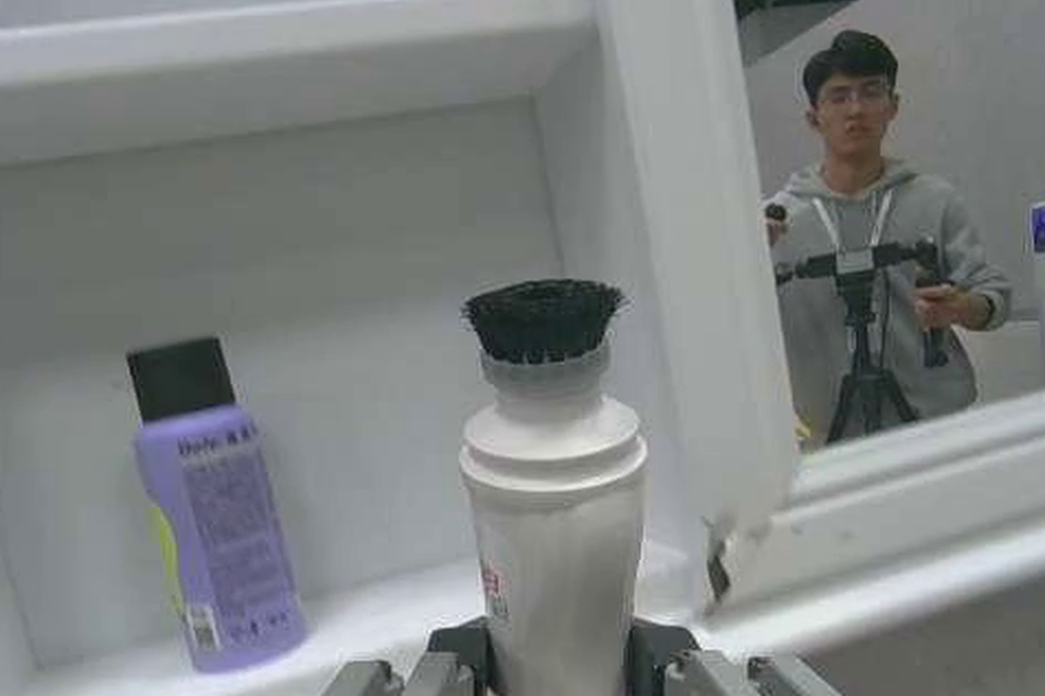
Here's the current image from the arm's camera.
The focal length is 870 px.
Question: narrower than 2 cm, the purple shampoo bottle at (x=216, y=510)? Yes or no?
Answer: no

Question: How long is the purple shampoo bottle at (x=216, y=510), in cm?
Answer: 12.0 cm

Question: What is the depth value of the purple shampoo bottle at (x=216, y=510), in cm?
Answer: 30.4 cm

